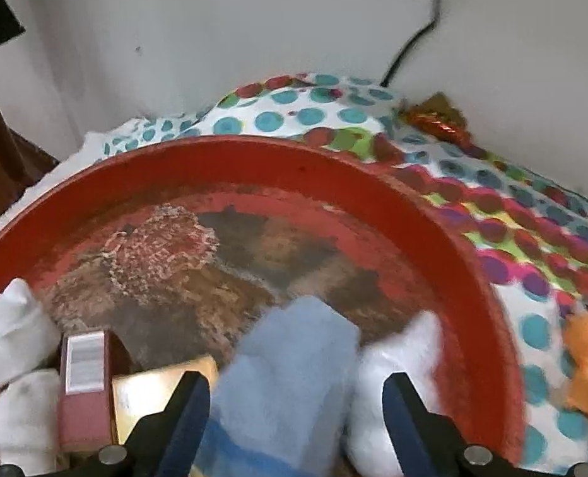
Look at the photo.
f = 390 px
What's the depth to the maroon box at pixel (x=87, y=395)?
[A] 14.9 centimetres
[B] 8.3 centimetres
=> [A]
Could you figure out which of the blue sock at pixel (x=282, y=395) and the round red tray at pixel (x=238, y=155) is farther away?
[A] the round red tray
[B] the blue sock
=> [A]
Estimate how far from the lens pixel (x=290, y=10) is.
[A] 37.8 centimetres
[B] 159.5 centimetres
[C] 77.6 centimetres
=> [A]
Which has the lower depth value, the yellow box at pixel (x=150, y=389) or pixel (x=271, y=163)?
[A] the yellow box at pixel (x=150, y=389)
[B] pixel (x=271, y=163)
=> [A]
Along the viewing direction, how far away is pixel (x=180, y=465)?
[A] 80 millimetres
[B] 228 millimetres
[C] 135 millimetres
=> [A]
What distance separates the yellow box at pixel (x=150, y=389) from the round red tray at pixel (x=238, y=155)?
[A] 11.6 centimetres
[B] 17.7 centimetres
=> [B]
